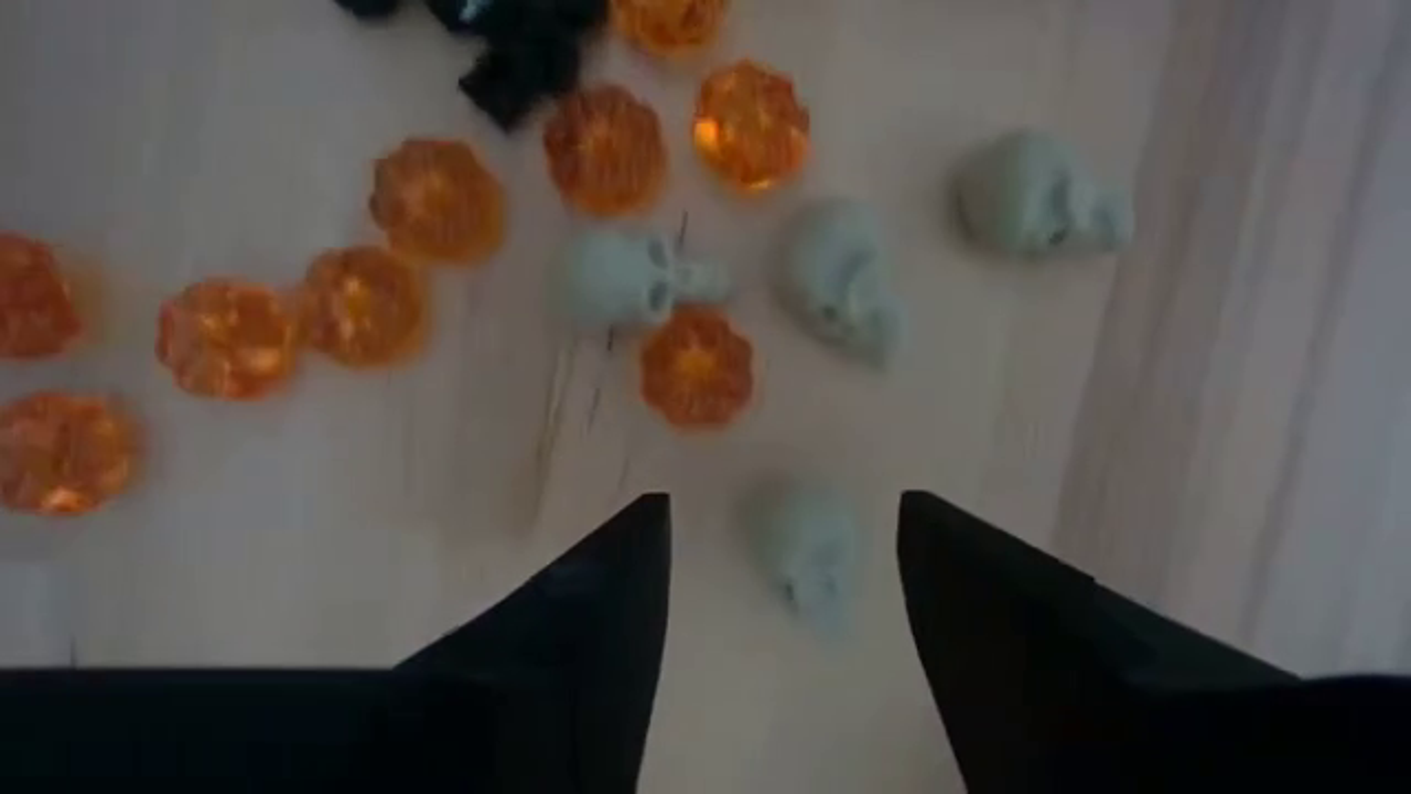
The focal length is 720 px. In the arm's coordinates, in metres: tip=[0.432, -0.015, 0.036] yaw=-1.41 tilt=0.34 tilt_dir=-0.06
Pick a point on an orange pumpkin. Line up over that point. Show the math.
Orange pumpkin: pixel (67, 433)
Where the gripper would land: (740, 483)
Gap right in the image ~ -0.130 m
Gap up in the image ~ 0.011 m
Image right, in the arm's axes = (cos(yaw), sin(yaw)) = (cos(-1.41), sin(-1.41)) = (0.160, -0.987)
Image up, in the arm's axes = (-sin(yaw), cos(yaw)) = (0.987, 0.160)
Move = gap right * image right + gap up * image up = -0.130 * (0.160, -0.987) + 0.011 * (0.987, 0.160) = (-0.010, 0.130) m
New position = tip + move = (0.432, -0.015) + (-0.010, 0.130) = (0.422, 0.115) m
Distance to move = sqrt((-0.010)**2 + 0.130**2) = 0.130 m
Already lined up (within 0.02 m)? 0.130 >= 0.02, so no
